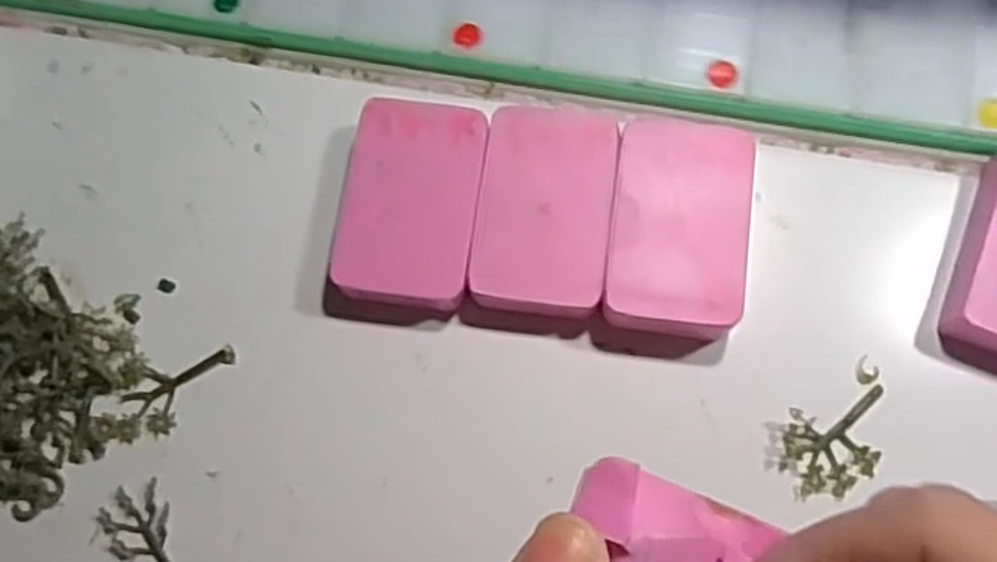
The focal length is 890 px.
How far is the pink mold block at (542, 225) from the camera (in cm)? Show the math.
Endpoints: (557, 109), (534, 314)
Actual size ≈ 7.2 cm
Apparent size = √((557 - 534)² + (314 - 109)²) = 206 px
Depth = focal length · actual size / apparent size = 890 · 7.2 / 206 = 31.1 cm
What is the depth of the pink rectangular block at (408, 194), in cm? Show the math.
Endpoints: (424, 101), (393, 305)
Actual size ≈ 7.3 cm
Apparent size = √((424 - 393)² + (305 - 101)²) = 206 px
Depth = focal length · actual size / apparent size = 890 · 7.3 / 206 = 31.5 cm
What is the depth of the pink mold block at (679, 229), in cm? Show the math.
Endpoints: (693, 121), (671, 335)
Actual size ≈ 7.4 cm
Apparent size = √((693 - 671)² + (335 - 121)²) = 215 px
Depth = focal length · actual size / apparent size = 890 · 7.4 / 215 = 30.6 cm
